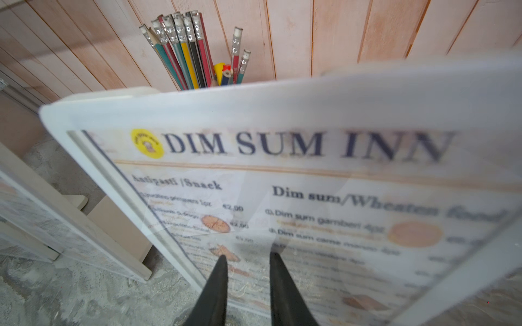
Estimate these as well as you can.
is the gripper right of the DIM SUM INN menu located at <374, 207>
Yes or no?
no
